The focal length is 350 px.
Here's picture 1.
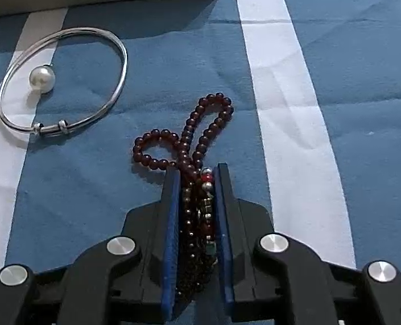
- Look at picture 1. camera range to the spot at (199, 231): 115 millimeters.
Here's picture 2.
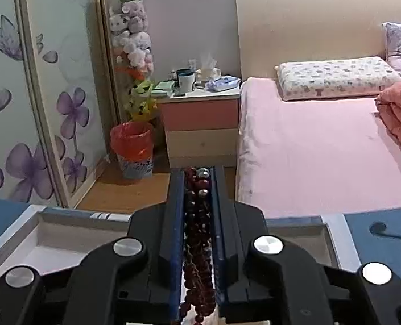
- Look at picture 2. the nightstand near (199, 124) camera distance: 1994 millimeters.
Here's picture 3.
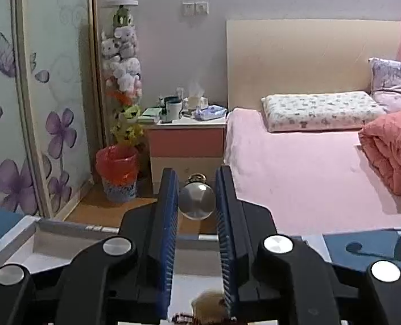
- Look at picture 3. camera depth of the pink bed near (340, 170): 1320 millimeters.
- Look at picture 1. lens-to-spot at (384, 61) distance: 158 millimeters.
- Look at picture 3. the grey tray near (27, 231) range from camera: 392 millimeters.
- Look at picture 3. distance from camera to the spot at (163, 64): 2229 millimeters.
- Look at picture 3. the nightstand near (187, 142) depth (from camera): 2015 millimeters.
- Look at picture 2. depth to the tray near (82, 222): 385 millimeters.
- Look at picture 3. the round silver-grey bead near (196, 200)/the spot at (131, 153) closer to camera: The round silver-grey bead near (196, 200).
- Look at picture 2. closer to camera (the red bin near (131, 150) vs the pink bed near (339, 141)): The pink bed.
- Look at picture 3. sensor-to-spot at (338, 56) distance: 2011 millimeters.
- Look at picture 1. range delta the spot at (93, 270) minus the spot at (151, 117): -79 millimeters.
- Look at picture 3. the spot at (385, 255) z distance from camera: 372 millimeters.
